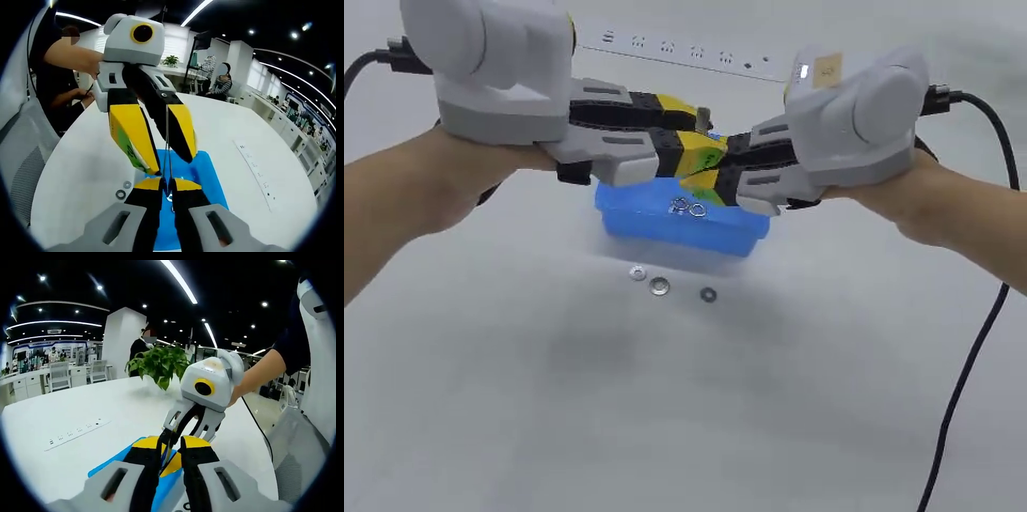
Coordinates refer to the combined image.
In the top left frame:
Prompt: From where this photo was taken, how far away is the spot at column 203, row 75?
Response: 198 cm

Prompt: From where this photo was taken, how far away is the spot at column 244, row 97?
Response: 248 cm

Prompt: From where this photo was taken, how far away is the spot at column 134, row 171?
Response: 20 cm

Prompt: From where this photo was taken, how far away is the spot at column 86, row 188?
Response: 14 cm

